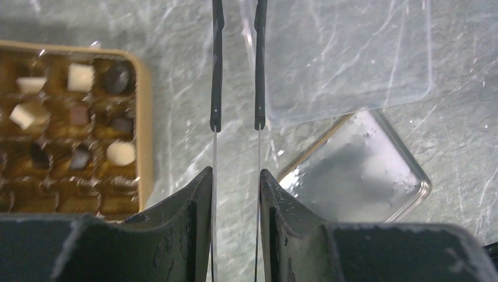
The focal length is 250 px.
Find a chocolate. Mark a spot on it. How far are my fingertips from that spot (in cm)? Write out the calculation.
Where the fingertips would meet: pixel (237, 172), depth ≈ 14.9 cm
Chocolate: pixel (40, 161), depth ≈ 25.9 cm
Ahead = object depth − fingertip depth = 25.9 − 14.9 = 11.0 cm
Right of the fingertips ≈ -20.8 cm
Down from the fingertips ≈ 0.2 cm
Distance = √(ahead² + right² + down²) = √(11.0² + (-20.8)² + 0.2²) = 23.5 cm
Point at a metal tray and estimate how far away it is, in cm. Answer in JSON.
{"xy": [357, 178], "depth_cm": 37.3}
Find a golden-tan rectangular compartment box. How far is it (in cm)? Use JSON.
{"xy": [103, 187], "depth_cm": 27.5}
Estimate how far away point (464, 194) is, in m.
0.409
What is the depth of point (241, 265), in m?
0.370
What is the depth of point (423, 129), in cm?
37.7
